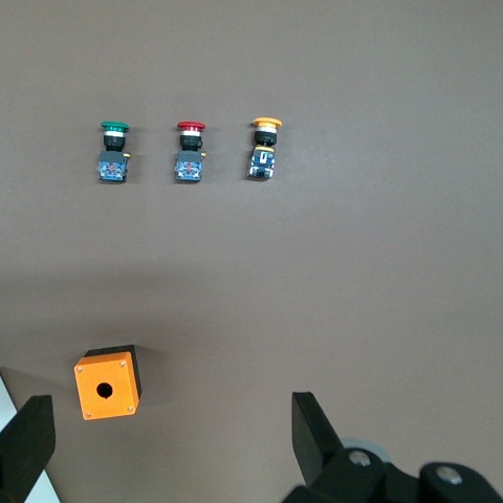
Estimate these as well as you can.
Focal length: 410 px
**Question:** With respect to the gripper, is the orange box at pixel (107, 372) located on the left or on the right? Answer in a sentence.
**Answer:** The lateral correction needed for the orange box at pixel (107, 372) is to the left.

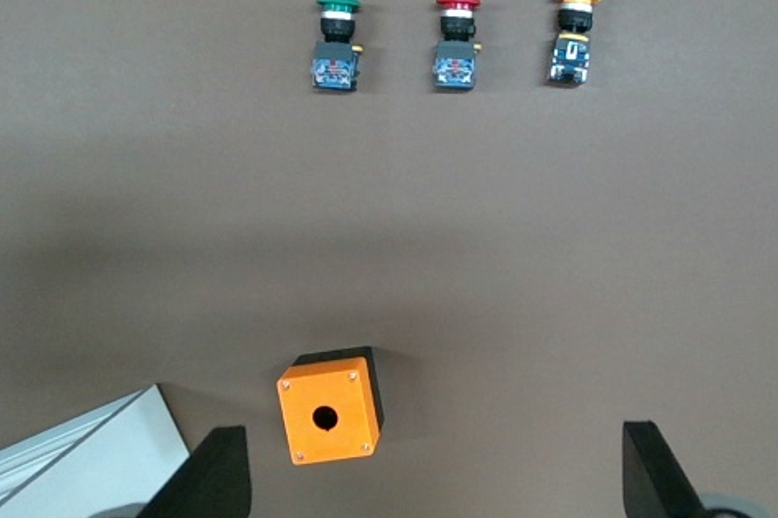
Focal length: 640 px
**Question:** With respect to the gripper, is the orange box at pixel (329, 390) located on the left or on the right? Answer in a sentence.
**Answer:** The lateral correction needed for the orange box at pixel (329, 390) is to the left.

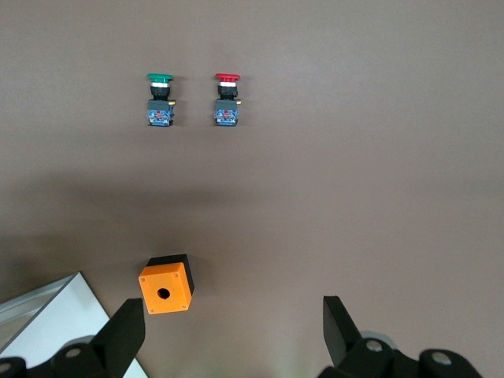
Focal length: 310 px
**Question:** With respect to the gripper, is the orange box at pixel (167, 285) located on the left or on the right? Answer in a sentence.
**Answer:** The lateral correction needed for the orange box at pixel (167, 285) is to the left.

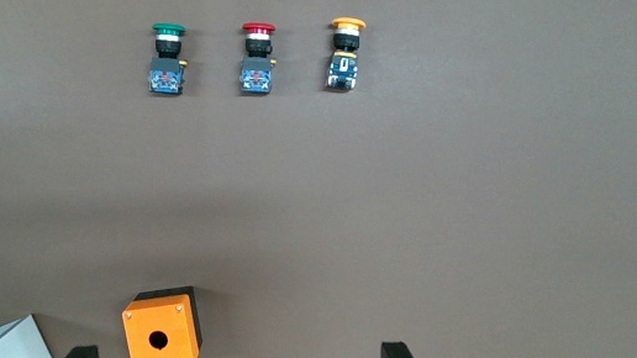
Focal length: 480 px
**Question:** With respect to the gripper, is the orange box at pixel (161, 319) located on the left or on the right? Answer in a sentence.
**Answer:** The lateral correction needed for the orange box at pixel (161, 319) is to the left.

